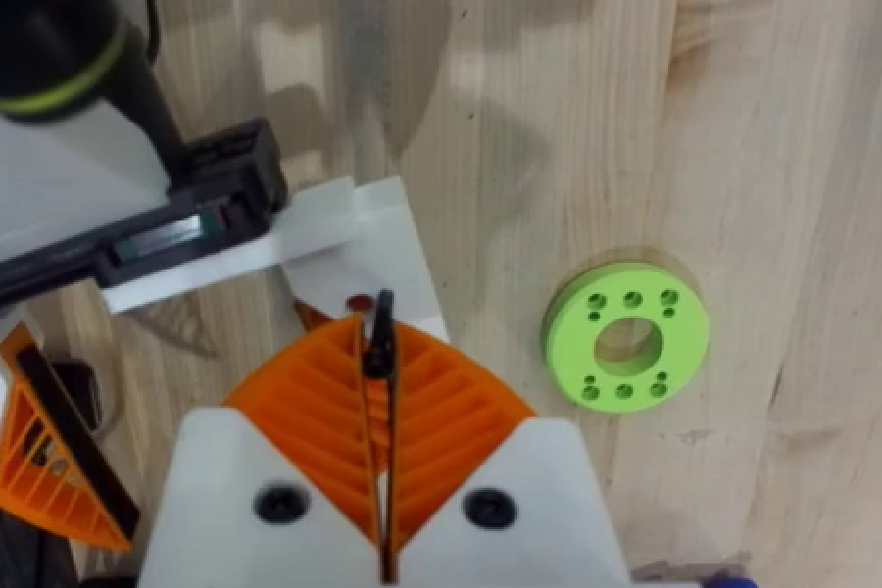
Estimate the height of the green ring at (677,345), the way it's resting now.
2.1 centimetres
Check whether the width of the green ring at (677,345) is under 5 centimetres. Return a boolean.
False
